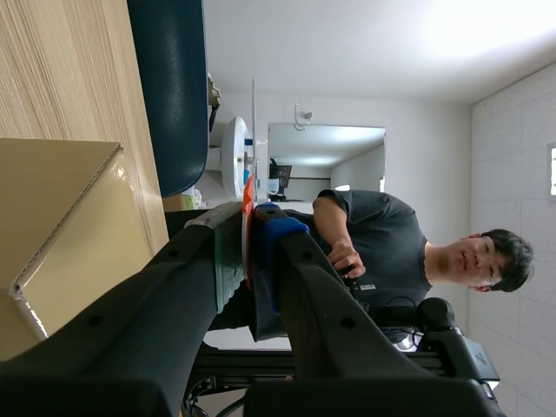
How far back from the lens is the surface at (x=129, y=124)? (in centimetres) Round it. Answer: 44 centimetres
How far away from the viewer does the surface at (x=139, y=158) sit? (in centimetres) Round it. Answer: 48 centimetres
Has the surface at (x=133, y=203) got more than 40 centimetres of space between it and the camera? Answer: no
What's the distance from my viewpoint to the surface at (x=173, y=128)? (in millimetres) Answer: 564 millimetres
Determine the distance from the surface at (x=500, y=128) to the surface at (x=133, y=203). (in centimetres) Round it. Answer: 281 centimetres
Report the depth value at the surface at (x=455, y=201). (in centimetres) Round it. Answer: 274 centimetres
